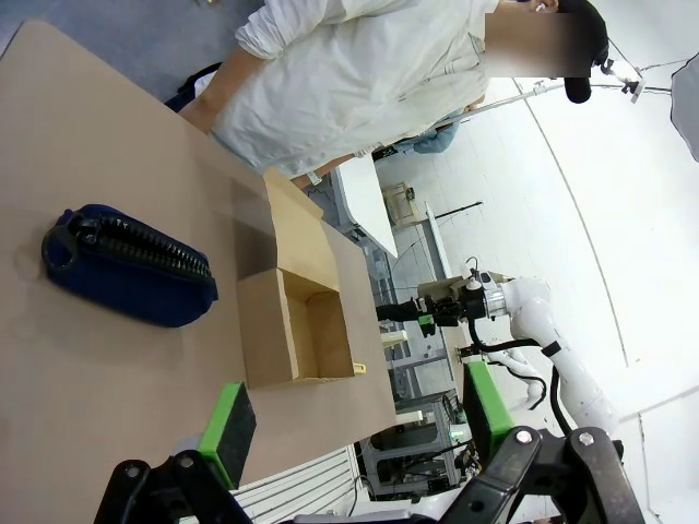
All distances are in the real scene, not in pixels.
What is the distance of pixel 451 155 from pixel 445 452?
3551mm

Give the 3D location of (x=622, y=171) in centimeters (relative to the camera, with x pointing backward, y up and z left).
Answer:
(-367.1, 109.9, -310.9)

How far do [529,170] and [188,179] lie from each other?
4.407m

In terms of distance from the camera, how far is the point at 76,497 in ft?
0.882

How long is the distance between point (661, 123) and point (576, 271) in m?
2.252

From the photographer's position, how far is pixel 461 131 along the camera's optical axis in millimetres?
4662

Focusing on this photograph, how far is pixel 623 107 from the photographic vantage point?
3.741 metres

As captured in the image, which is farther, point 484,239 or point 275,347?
point 484,239

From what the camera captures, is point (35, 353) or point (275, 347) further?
point (275, 347)

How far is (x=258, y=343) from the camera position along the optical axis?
0.605 m

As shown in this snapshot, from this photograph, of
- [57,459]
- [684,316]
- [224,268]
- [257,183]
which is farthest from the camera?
[684,316]

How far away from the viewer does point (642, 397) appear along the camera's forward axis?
3109mm

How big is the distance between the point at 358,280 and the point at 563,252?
3.481 metres

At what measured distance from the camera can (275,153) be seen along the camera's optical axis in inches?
32.88

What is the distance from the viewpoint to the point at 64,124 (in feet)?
1.232

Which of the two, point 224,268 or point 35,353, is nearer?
point 35,353

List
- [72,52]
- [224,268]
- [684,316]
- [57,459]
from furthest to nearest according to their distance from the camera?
[684,316] → [224,268] → [72,52] → [57,459]

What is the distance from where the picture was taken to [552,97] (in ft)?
13.779

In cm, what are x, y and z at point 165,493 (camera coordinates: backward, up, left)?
(-8.4, -5.9, 4.8)

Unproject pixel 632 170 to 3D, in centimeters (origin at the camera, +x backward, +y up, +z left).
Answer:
(-360.6, 111.2, -323.7)

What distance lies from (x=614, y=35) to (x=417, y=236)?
3.794 m

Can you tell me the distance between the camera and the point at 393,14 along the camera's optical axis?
1.983ft

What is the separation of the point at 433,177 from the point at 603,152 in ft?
7.029
